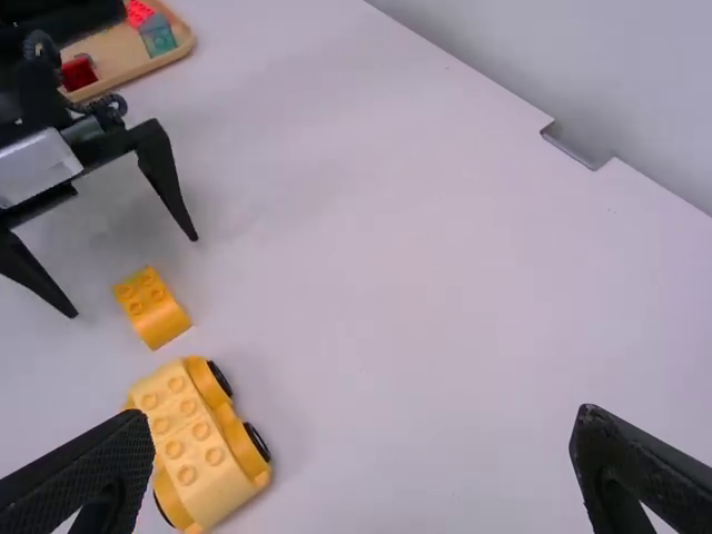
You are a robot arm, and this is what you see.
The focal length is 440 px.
(1) The point at (264, 381) nearer to the lens than the point at (696, 195)?
Solution: yes
(2) Work out how far the point at (49, 110) is from the camera's viewpoint. No need to be exact.
Solution: 22 centimeters
(3) Depth reading at the point at (330, 491)? No need to be exact.
Solution: 26 centimeters
(4) From the camera, how far is the point at (462, 286)? No need to be exact.
Solution: 33 centimeters
(5) Please tell me whether the point at (616, 376) or the point at (604, 473) is farther from the camera.
Solution: the point at (616, 376)
